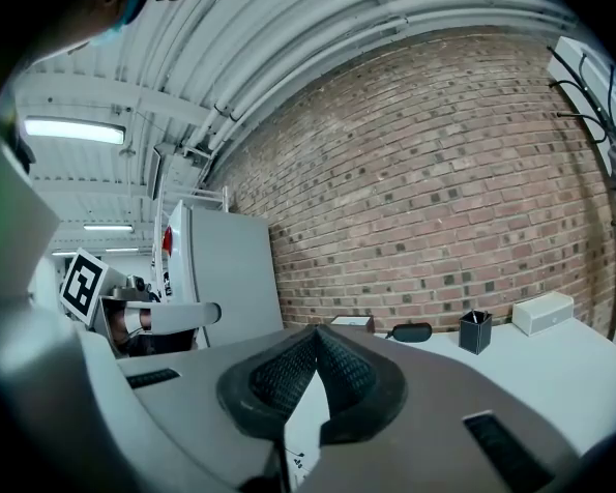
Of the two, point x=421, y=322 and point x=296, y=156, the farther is point x=296, y=156.
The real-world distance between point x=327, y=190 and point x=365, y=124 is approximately 433 mm.
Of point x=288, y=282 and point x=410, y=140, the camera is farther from point x=288, y=282.
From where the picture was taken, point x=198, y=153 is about 1552 mm away.
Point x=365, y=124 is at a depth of 704 mm.
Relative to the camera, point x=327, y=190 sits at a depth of 853 mm.
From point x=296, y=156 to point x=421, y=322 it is 1208 mm.
